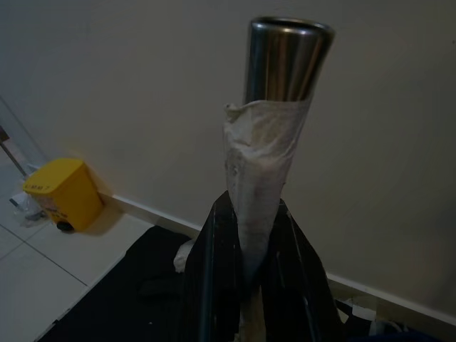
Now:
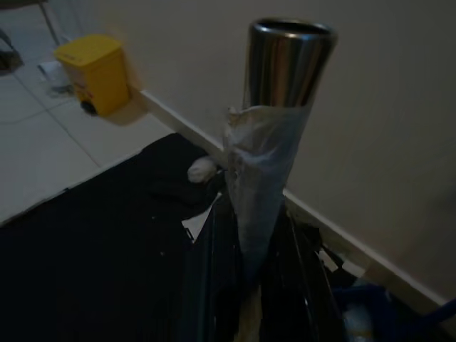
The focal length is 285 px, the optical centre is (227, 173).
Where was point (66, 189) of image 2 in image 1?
[55, 322]
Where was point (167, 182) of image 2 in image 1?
[156, 280]
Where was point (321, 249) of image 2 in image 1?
hidden
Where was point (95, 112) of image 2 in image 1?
[73, 229]
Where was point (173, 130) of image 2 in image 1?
[152, 224]
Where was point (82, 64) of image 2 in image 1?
[49, 190]
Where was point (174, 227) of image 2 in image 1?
[174, 327]
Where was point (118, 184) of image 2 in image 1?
[108, 297]
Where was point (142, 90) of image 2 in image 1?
[113, 195]
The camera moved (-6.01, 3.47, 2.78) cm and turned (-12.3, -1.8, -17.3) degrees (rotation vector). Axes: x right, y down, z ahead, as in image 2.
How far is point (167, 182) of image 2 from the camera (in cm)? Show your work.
Match in image 1: (156, 280)
Lens distortion: small
With the camera's turn undone = (156, 280) rotated by (12.3, 1.8, 17.3) degrees = (150, 192)
Shift in x = 150 - 167 = -17 px
Pixels from centre = 150 - 227 = -77 px
Depth = (focal length × move right - pixels from centre × move ahead) / shift = (285 × (-6.01) - (-77) × 2.78) / (-17) = (-1712.85 - (-214.06)) / (-17) = -1498.79 / (-17) = 88.2 cm
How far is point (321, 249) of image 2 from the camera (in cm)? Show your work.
Match in image 1: hidden, so can't triangulate
Depth ≈ 77.3 cm
